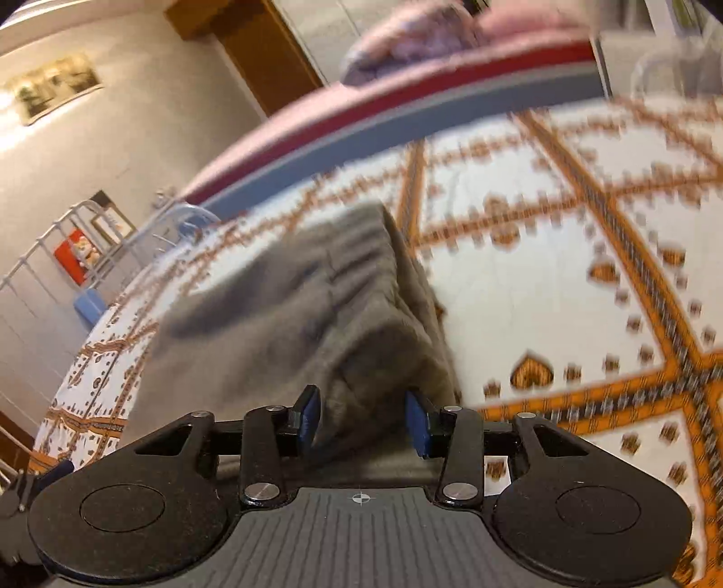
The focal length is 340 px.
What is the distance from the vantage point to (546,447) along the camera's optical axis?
0.075 m

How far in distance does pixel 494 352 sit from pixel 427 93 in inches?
40.65

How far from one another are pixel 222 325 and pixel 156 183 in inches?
117.07

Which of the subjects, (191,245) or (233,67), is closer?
(191,245)

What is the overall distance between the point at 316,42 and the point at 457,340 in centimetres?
394.5

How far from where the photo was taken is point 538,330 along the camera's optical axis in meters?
0.189

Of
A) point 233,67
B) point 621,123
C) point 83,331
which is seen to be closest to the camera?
point 621,123

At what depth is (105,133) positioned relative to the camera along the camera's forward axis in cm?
192.1

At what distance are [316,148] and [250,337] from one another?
104.6 cm

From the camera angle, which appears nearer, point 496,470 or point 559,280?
point 496,470

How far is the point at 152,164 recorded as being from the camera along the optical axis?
2.371m

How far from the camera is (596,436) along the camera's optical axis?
0.427ft

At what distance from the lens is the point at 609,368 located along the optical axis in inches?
5.82

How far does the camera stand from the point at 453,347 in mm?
213

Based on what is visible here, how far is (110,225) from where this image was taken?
1.948 metres

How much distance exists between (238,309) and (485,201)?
0.827 ft

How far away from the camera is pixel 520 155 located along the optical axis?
34.8 cm

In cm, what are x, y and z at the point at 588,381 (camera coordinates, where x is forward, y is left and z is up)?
(15.1, -12.4, -3.7)

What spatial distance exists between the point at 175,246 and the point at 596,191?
972mm

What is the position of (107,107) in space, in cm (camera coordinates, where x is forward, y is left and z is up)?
(190.4, 223.6, 181.1)

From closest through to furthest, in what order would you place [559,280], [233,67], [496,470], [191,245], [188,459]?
[188,459] < [496,470] < [559,280] < [191,245] < [233,67]

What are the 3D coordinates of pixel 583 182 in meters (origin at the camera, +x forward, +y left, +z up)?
(0.262, -0.219, 0.129)

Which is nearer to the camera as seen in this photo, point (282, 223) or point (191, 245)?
point (282, 223)
